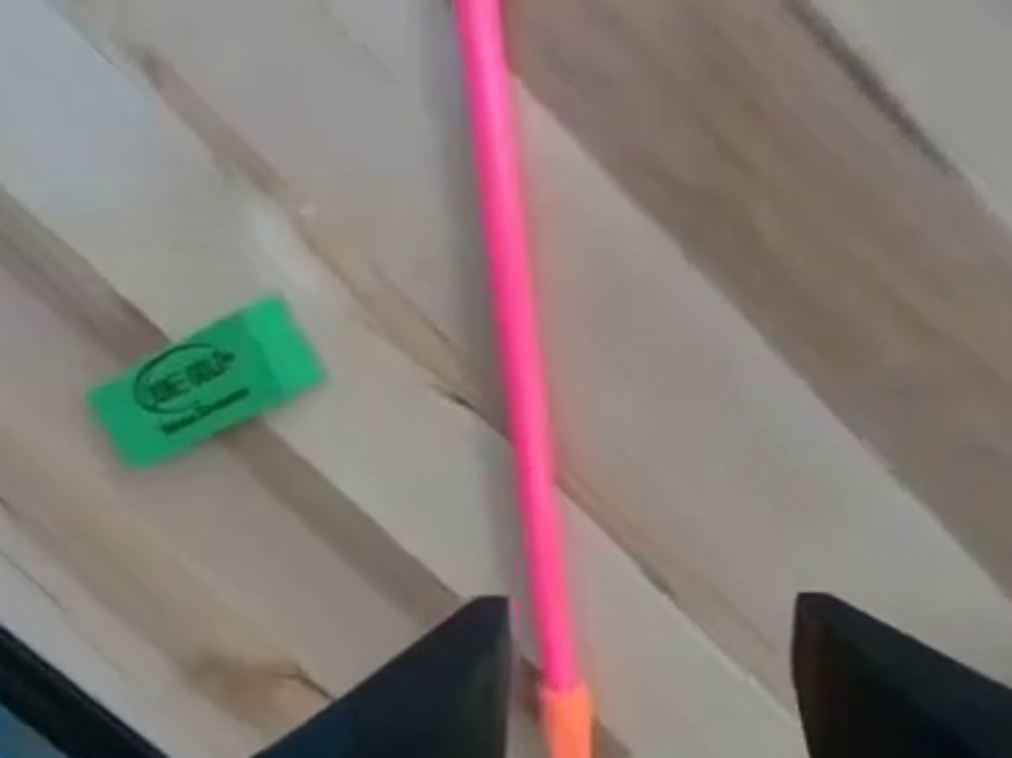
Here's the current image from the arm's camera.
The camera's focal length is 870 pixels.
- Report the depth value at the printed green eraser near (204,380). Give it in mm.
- 180 mm
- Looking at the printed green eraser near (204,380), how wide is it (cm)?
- 2.0 cm
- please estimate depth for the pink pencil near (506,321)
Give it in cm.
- 17.0 cm
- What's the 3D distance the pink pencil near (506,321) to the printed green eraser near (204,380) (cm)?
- 6.6 cm
